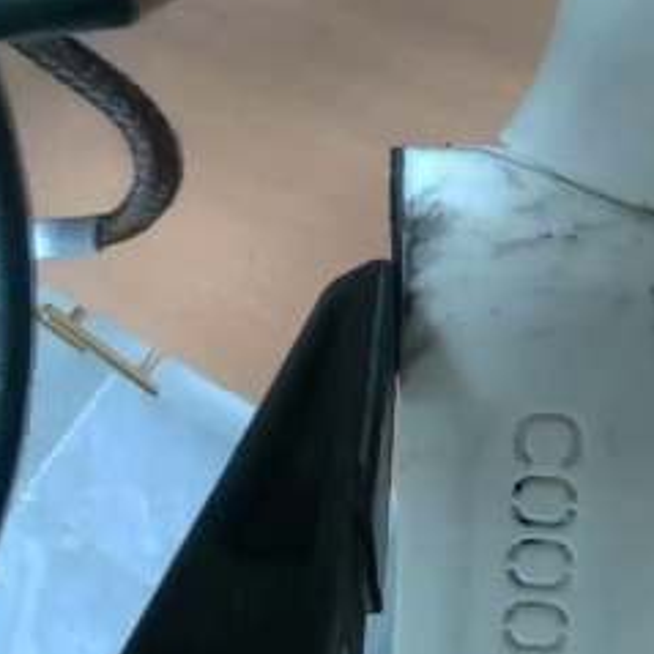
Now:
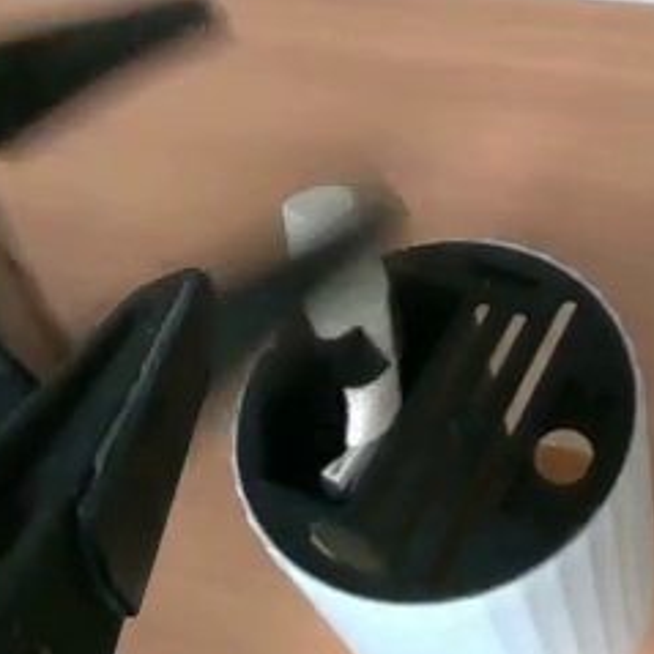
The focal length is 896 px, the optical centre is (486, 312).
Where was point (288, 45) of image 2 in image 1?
out of view
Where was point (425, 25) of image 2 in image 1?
out of view
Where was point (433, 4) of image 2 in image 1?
out of view
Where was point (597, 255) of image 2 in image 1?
out of view
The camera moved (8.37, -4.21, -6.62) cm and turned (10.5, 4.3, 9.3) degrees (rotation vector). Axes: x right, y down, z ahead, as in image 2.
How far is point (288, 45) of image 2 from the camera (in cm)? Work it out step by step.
In image 1: out of view, so can't triangulate
Depth ≈ 80.8 cm
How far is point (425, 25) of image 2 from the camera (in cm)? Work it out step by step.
In image 1: out of view, so can't triangulate
Depth ≈ 76.3 cm
